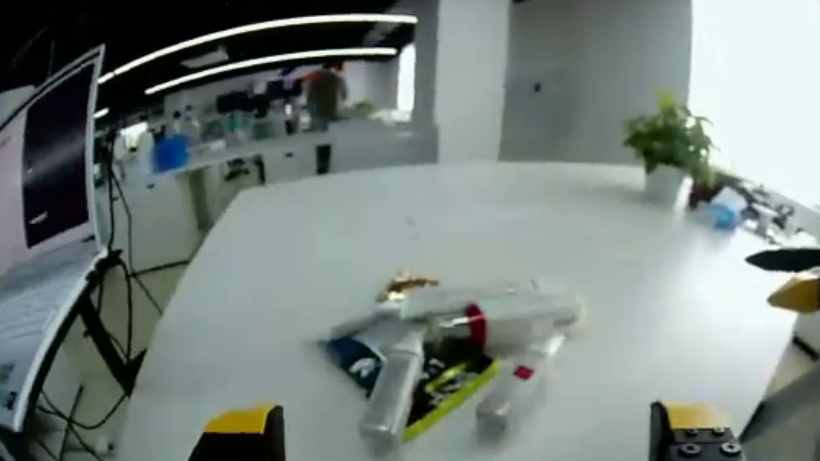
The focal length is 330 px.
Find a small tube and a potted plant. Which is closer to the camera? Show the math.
Small tube: at (390, 398), depth ≈ 22.1 cm
Potted plant: at (670, 141), depth ≈ 79.6 cm
Compare the depths: 22.1 < 79.6
Answer: small tube
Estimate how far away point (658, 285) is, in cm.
43.3
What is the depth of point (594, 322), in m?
0.358
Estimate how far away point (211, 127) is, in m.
3.314
